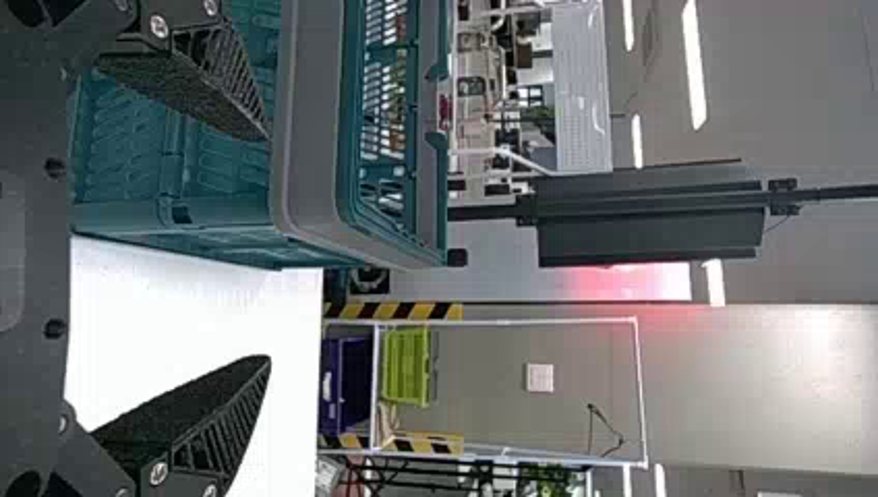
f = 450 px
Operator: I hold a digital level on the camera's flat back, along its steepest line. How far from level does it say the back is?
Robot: 77°
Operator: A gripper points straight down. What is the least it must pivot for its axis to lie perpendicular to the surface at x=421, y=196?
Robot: 85°
